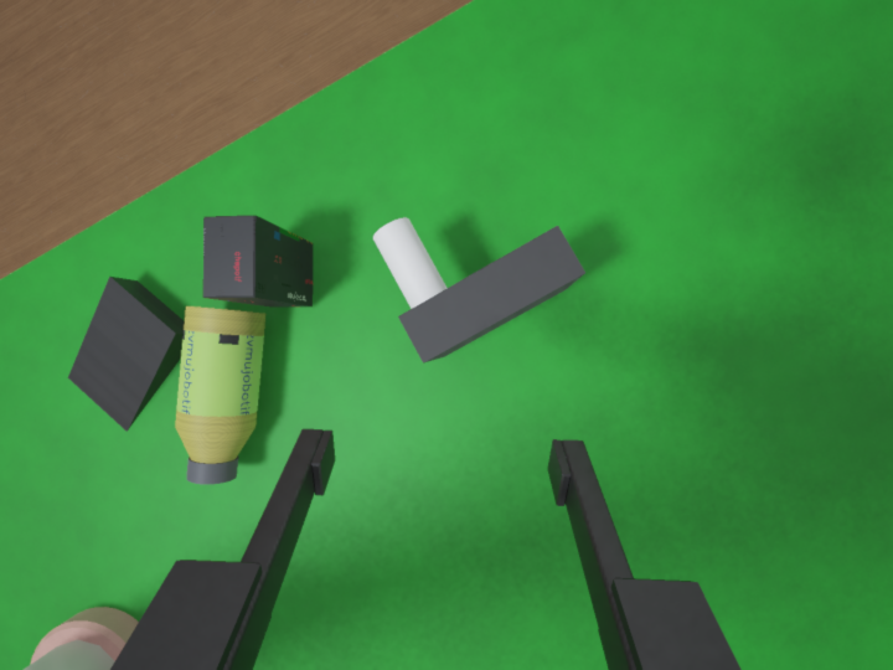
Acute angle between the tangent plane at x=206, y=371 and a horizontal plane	12 degrees
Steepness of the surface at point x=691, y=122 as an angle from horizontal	0 degrees
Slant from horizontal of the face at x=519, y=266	0 degrees
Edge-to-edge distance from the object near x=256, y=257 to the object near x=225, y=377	5 millimetres
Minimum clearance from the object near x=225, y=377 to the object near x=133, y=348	11 millimetres
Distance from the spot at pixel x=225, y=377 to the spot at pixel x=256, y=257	84 millimetres
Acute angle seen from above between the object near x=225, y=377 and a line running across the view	85 degrees
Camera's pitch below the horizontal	83 degrees
